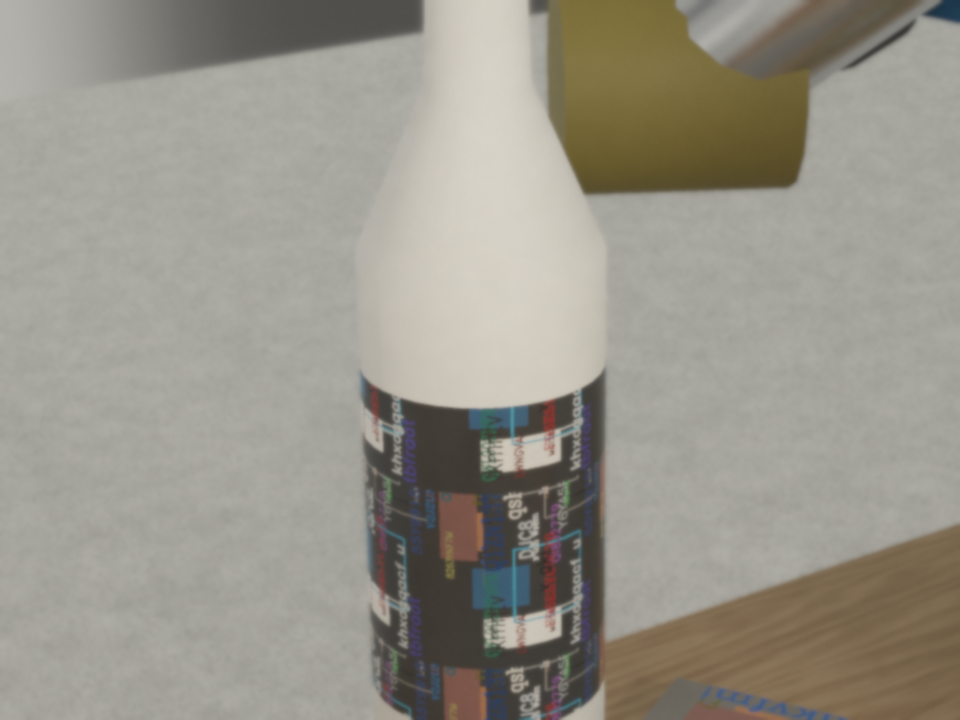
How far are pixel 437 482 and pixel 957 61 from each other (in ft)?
15.113

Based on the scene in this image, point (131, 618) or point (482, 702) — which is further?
point (131, 618)

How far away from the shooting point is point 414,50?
17.153ft

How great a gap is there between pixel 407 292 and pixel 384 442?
52mm

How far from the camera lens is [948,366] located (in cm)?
332.6

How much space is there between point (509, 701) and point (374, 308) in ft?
0.430

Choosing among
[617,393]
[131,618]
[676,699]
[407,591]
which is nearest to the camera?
[407,591]

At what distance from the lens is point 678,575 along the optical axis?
2.709 metres

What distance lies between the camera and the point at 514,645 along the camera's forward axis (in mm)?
657

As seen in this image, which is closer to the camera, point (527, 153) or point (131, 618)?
point (527, 153)

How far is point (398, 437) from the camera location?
2.101 feet

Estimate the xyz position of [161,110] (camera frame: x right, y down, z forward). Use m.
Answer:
(-0.706, -0.553, 4.765)

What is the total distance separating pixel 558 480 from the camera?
0.643 m

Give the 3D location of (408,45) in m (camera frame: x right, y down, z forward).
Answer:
(-0.175, -0.772, 5.275)

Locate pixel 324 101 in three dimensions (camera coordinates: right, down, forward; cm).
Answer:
(-34.8, -57.9, 481.2)

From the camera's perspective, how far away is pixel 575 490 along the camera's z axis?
25.56 inches

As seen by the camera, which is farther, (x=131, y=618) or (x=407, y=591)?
(x=131, y=618)

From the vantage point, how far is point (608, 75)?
771 millimetres

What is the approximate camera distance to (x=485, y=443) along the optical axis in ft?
2.069

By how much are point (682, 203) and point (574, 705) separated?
345.8 cm

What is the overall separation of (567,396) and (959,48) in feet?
15.482

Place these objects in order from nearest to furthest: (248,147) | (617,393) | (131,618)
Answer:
(131,618) → (617,393) → (248,147)

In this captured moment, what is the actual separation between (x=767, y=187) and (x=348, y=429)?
2.353 m
